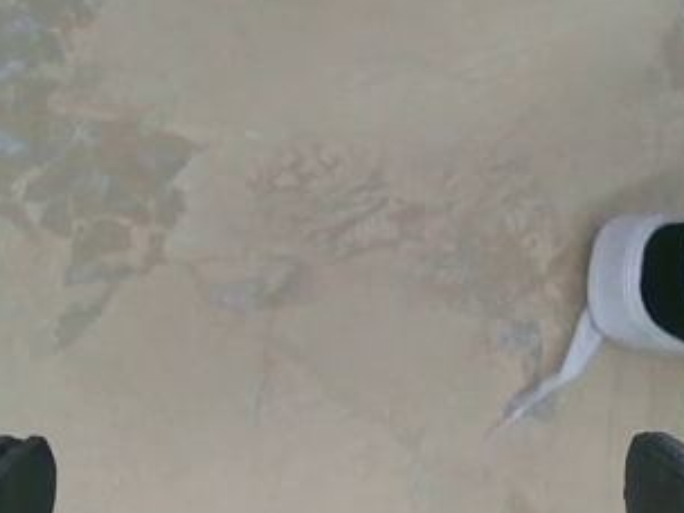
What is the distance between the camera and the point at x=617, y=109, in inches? 22.7
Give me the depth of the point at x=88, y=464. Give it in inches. 17.5
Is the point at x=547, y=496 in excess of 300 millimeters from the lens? yep
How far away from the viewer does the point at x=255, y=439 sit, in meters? 0.473
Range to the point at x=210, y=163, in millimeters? 486
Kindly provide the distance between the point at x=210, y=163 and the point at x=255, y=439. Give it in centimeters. 13.8
